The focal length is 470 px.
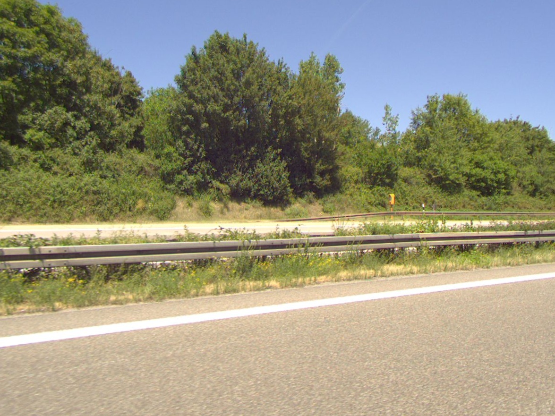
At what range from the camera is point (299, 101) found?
119 ft

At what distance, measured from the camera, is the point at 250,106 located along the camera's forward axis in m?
35.3

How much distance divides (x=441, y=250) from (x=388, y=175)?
34.2 m

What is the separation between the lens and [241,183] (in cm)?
3464

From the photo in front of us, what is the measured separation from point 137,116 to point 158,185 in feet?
31.9

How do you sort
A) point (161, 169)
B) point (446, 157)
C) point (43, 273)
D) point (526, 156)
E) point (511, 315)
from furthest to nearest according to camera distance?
point (526, 156) > point (446, 157) > point (161, 169) > point (43, 273) > point (511, 315)

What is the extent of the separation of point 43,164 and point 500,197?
152 ft

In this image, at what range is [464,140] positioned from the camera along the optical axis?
164 feet

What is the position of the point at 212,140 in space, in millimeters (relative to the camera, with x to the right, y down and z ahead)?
(-4795, -4755, 33489)

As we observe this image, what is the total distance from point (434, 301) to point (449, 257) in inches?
179

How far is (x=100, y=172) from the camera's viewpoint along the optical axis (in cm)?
2991

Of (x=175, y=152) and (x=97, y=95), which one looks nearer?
(x=97, y=95)

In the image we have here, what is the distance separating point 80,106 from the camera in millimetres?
33077

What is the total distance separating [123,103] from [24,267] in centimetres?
3421

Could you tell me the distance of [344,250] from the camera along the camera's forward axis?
10163mm

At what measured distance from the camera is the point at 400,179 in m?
46.6

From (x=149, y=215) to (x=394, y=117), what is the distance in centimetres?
3095

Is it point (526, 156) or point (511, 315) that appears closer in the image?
point (511, 315)

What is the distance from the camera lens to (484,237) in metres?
13.1

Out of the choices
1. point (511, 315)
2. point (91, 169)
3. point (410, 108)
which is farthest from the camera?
point (410, 108)

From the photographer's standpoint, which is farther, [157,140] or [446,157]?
[446,157]

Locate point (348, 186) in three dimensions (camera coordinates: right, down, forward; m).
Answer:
(6.24, -1.85, 41.90)

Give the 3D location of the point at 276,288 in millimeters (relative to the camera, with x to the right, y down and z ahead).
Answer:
(-38, 1220, 7366)
